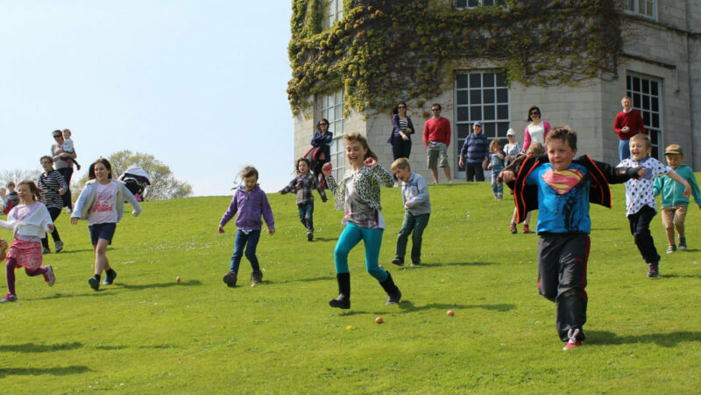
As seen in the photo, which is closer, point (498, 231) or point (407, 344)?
point (407, 344)

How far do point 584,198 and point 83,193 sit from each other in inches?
311

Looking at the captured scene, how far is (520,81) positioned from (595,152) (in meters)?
3.42

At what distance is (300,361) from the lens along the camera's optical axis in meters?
7.39

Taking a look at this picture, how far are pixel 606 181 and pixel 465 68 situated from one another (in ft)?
69.8

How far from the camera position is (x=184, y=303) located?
10.7 metres

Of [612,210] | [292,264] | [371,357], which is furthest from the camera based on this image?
[612,210]

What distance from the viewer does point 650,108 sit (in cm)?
2888

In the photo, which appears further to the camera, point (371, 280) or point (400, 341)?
point (371, 280)

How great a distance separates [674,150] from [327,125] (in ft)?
38.5

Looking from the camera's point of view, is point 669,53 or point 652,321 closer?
point 652,321

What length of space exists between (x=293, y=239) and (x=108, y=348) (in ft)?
28.6

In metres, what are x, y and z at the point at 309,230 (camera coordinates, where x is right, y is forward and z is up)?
(-0.82, 16.59, -0.66)

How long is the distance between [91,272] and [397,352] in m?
8.42

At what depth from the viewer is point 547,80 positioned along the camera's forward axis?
2786 cm

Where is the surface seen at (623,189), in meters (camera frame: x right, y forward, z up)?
(6.74, 20.45, 0.21)

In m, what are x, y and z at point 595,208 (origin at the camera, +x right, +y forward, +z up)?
(5.44, 18.39, -0.24)

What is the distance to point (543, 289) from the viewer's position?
7.48 meters

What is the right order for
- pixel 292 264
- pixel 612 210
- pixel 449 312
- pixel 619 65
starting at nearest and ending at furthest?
pixel 449 312 < pixel 292 264 < pixel 612 210 < pixel 619 65

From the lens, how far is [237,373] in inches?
281

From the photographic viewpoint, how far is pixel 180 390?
22.1 ft

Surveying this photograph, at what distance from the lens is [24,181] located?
40.2ft

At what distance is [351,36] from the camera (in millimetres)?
29656
